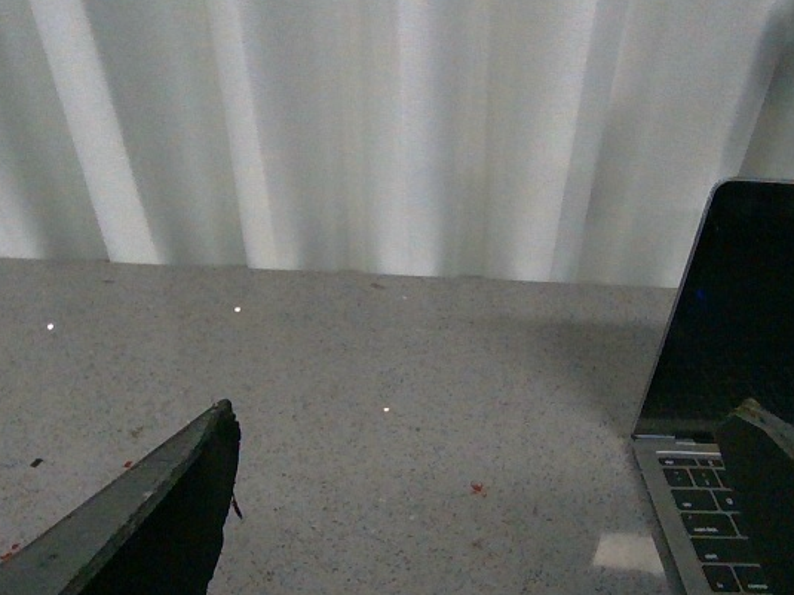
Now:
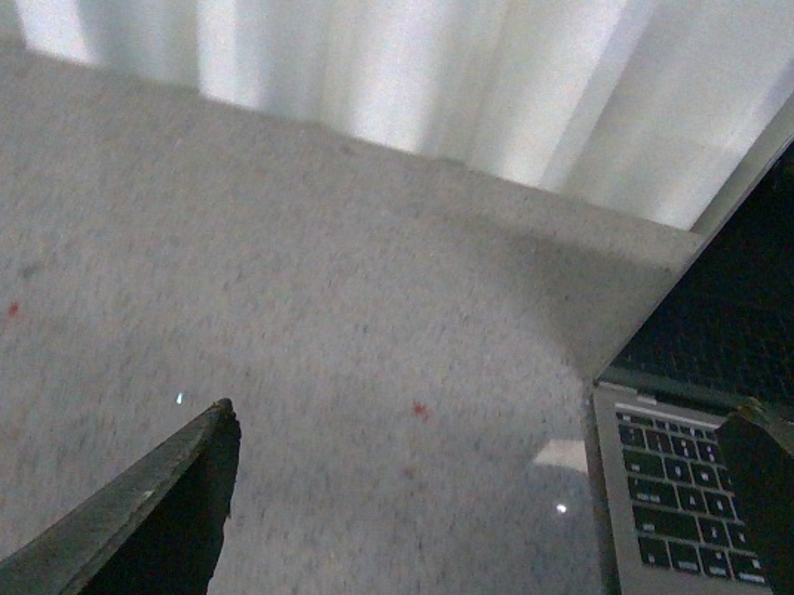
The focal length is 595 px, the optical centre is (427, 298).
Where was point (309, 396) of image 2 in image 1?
[379, 494]
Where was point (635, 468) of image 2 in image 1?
[687, 505]
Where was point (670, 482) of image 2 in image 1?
[723, 512]
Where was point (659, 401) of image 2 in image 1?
[698, 441]
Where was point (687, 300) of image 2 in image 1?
[686, 341]
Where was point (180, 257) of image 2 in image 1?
[253, 399]
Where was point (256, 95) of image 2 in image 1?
[294, 258]
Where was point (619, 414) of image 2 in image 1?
[662, 460]
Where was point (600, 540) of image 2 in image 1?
[667, 577]
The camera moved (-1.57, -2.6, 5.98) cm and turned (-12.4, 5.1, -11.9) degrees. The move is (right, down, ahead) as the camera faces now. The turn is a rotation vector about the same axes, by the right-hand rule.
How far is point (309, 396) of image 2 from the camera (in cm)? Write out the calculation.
In image 1: (379, 494)
Lens distortion: small
Corrected for the turn = (379, 494) rotated by (12.4, -5.1, 11.9) degrees = (303, 342)
Shift in y = 342 - 396 = -54 px
Pixels from centre = 342 - 298 = 44 px
Depth = (focal length * move down - pixels from centre * move ahead) / shift = (595 * (-2.6) - 44 * 5.98) / (-54) = (-1547 - 263.12) / (-54) = -1810.12 / (-54) = 33.5 cm
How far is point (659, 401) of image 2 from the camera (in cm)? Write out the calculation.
In image 1: (698, 441)
Lens distortion: small
Corrected for the turn = (698, 441) rotated by (12.4, -5.1, 11.9) degrees = (609, 351)
Shift in x = 609 - 659 = -50 px
Pixels from centre = 609 - 427 = 182 px
Depth = (focal length * move right - pixels from centre * move ahead) / shift = (595 * (-1.57) - 182 * 5.98) / (-50) = (-934.15 - 1088.36) / (-50) = -2022.51 / (-50) = 40.5 cm
